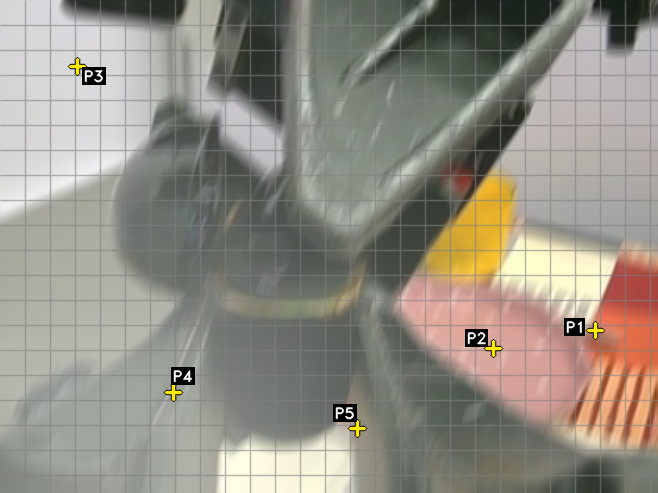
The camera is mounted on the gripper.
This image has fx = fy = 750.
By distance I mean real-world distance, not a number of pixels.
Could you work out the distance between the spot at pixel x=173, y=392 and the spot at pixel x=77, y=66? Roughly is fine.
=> 88 centimeters
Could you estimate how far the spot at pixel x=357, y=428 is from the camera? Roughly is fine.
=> 12 centimeters
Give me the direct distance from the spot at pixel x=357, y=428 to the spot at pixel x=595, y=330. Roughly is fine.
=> 58 centimeters
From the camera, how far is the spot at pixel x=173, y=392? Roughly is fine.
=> 9 centimeters
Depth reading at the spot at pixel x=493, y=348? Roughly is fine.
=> 62 centimeters
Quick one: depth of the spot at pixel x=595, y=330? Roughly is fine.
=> 65 centimeters
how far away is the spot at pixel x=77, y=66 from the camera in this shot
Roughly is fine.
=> 88 centimeters
